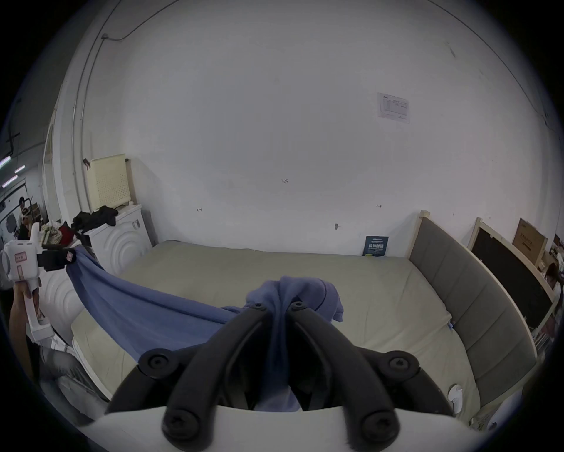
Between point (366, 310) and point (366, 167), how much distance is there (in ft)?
2.53

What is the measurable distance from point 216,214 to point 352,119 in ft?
3.53

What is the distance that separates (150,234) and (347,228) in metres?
1.77

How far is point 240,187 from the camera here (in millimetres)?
1033

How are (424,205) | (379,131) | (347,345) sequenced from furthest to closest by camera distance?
(424,205)
(379,131)
(347,345)

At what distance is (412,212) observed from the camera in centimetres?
91.2

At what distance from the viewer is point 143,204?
4.002 ft

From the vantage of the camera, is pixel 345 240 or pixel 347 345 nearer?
pixel 347 345

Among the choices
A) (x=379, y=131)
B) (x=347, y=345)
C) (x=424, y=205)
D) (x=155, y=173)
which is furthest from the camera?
(x=155, y=173)

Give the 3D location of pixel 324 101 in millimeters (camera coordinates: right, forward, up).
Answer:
(239, 752, 708)

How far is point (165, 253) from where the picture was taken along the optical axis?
1.05m

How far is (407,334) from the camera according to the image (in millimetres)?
454

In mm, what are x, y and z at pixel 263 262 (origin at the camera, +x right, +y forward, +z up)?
(-114, 1006, -219)

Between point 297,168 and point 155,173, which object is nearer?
point 297,168

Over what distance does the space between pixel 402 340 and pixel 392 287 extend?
0.32 m

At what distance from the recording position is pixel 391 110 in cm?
69.2

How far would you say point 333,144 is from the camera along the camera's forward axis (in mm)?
848

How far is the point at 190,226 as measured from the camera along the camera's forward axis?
1219 mm

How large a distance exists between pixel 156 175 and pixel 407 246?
206.1 cm

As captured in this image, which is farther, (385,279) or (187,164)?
(187,164)

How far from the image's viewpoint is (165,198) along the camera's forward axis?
1157mm

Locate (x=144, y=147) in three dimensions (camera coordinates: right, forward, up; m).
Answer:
(-1.174, 0.997, 0.675)

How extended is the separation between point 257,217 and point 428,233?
1110 millimetres
